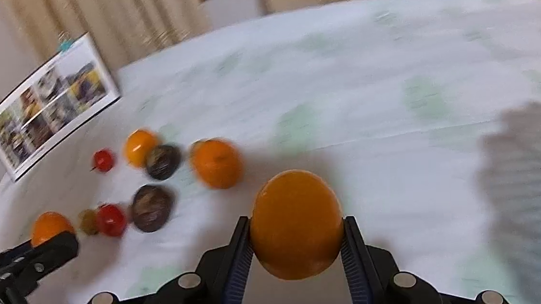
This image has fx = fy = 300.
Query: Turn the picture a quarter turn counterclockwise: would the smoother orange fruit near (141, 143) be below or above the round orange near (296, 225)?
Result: below
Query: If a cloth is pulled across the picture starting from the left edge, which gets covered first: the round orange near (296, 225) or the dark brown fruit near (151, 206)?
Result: the dark brown fruit
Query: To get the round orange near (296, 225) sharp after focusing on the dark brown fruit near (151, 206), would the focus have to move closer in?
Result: yes
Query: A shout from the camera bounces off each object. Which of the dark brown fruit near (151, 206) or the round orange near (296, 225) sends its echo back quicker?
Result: the round orange
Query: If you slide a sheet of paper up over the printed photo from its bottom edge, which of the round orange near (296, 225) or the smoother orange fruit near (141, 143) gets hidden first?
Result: the round orange
